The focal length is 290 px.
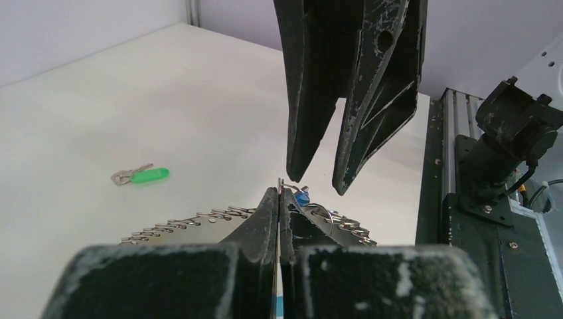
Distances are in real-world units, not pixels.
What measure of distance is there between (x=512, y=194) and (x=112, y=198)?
568 mm

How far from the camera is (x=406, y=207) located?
1.311 feet

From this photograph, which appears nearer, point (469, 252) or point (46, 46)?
point (469, 252)

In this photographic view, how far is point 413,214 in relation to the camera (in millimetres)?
390

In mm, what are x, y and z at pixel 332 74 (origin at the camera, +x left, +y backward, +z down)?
(-32, -187, -57)

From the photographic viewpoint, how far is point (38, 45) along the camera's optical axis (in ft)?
1.695

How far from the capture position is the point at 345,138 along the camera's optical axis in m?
0.151

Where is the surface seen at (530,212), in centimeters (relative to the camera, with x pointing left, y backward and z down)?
(-35.7, -41.1, 7.4)

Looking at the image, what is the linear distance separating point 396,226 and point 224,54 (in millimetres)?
549

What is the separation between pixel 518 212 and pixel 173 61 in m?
0.692

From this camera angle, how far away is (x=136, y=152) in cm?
41.3

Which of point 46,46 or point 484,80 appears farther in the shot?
point 484,80

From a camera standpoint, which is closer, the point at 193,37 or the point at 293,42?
the point at 293,42

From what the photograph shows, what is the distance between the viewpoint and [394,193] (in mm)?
417

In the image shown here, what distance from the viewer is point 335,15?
160 mm

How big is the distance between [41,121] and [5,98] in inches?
3.88

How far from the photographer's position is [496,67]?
62.9 cm

